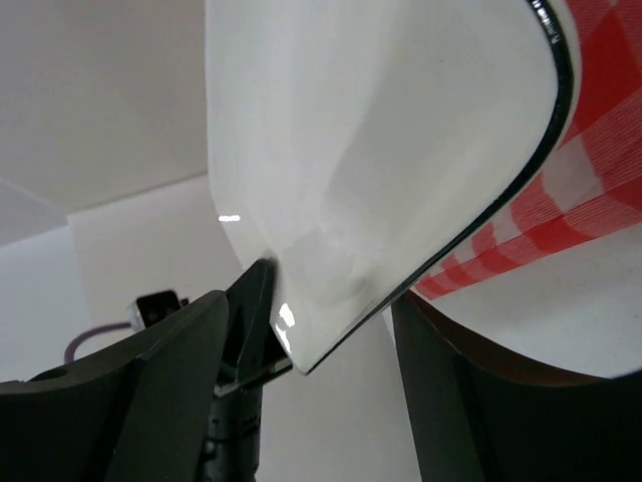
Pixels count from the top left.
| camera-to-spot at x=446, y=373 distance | 3.3 in |
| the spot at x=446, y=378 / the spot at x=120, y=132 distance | 25.6 in |
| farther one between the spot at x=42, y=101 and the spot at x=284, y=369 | the spot at x=42, y=101 |
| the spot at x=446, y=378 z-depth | 3.3 in |
